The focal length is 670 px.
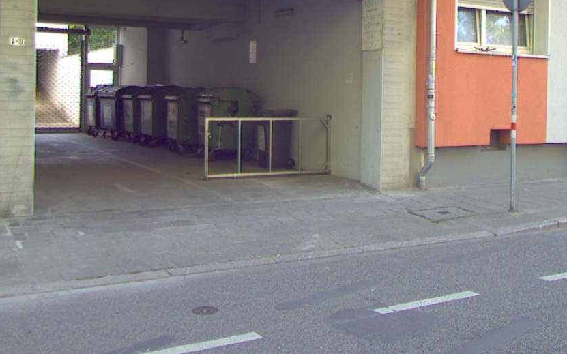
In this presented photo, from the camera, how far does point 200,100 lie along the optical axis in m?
13.5

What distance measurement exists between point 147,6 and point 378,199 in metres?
6.79

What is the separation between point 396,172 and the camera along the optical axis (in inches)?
402

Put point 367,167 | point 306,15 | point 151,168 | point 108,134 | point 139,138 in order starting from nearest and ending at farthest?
point 367,167, point 151,168, point 306,15, point 139,138, point 108,134

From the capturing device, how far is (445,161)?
1072cm

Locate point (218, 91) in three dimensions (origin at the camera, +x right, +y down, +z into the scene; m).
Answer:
(-1.26, -1.60, 13.11)

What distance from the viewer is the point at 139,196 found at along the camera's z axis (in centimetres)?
865

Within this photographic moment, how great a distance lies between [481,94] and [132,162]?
6.03 metres

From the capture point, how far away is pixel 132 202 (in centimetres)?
840

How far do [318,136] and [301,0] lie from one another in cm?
245

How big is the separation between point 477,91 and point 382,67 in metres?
1.82

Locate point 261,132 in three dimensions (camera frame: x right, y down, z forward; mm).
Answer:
(-392, -781, 12313)

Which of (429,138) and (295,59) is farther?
(295,59)

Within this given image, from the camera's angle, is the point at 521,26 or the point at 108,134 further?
the point at 108,134

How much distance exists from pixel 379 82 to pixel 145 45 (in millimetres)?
10747

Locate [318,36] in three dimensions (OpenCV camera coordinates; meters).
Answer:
(0.62, -2.39, 11.70)

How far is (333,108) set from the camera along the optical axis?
1133 cm

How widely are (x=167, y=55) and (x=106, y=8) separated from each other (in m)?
5.59

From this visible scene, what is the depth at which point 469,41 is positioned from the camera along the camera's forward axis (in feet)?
35.4

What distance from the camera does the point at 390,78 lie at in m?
10.0

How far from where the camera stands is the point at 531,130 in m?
11.4

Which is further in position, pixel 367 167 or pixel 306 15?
pixel 306 15

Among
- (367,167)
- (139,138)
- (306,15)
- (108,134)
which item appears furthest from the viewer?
(108,134)
